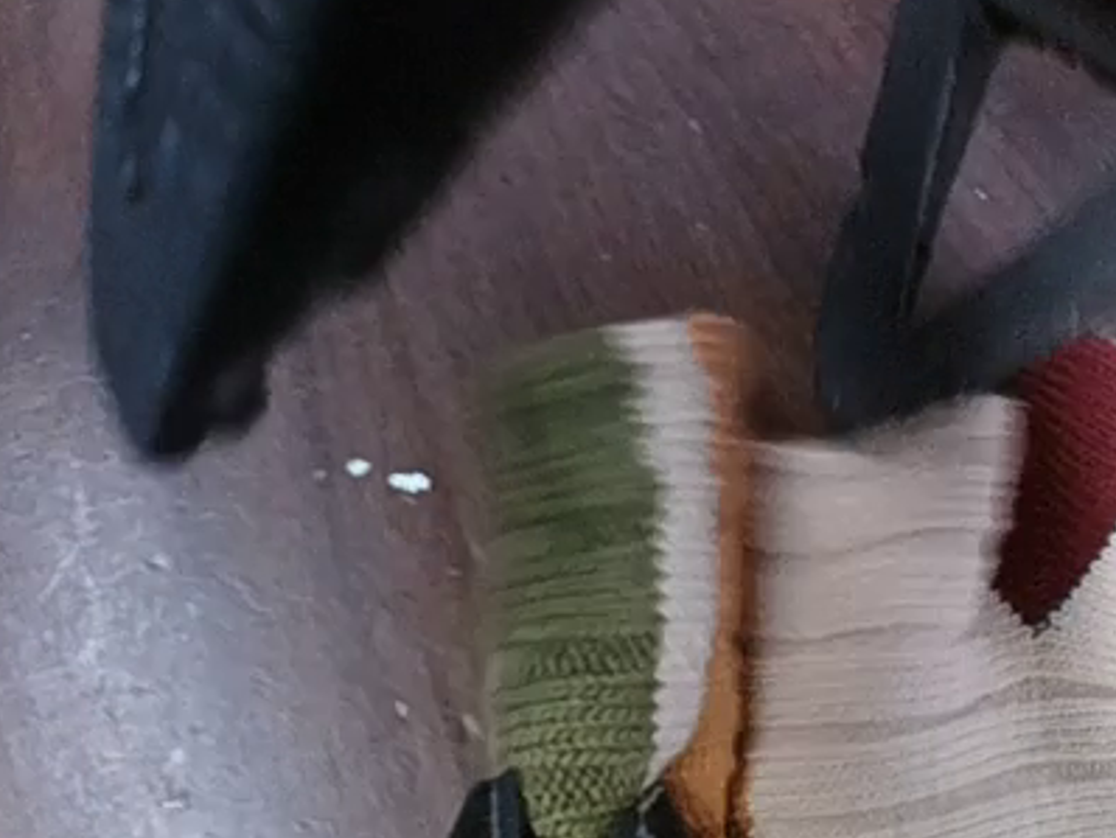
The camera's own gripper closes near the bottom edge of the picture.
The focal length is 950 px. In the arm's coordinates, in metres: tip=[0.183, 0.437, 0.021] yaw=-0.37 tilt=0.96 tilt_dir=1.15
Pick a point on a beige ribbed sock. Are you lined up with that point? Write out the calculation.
Beige ribbed sock: pixel (1103, 710)
Spot straight below the gripper: (570, 819)
Gap right in the image ≈ 0.073 m
Gap up in the image ≈ 0.008 m
Image right, in the arm's axes = (cos(yaw), sin(yaw)) = (cos(-0.37), sin(-0.37)) = (0.932, -0.362)
Image up, in the arm's axes = (-sin(yaw), cos(yaw)) = (0.362, 0.932)
Move = gap right × image right + gap up × image up = 0.073 × (0.932, -0.362) + 0.008 × (0.362, 0.932) = (0.071, -0.019) m
Goal = tip + move = (0.183, 0.437) + (0.071, -0.019) = (0.254, 0.418) m
Distance to move = √(0.071² + (-0.019)²) = 0.073 m
Lined up (within 0.02 m)? 0.073 ≥ 0.02, so no
